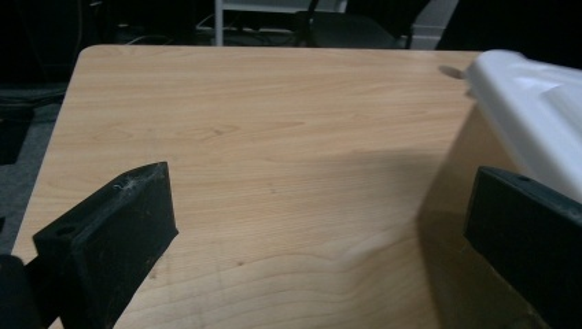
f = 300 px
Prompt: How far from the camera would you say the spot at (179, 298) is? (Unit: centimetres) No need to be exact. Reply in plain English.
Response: From where the picture was taken, the spot at (179, 298) is about 18 centimetres away.

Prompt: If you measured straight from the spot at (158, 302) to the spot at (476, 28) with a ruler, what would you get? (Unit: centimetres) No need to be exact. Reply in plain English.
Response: The straight-line distance between the spot at (158, 302) and the spot at (476, 28) is 145 centimetres.

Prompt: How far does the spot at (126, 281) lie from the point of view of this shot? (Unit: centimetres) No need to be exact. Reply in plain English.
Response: The spot at (126, 281) lies at roughly 7 centimetres from the camera.

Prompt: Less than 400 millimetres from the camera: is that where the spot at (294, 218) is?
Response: Yes.

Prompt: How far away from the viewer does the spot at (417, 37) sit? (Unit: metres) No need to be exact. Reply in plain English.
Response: Seen from the camera, the spot at (417, 37) lies at a depth of 2.42 metres.

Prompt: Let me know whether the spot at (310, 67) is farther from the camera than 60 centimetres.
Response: No.

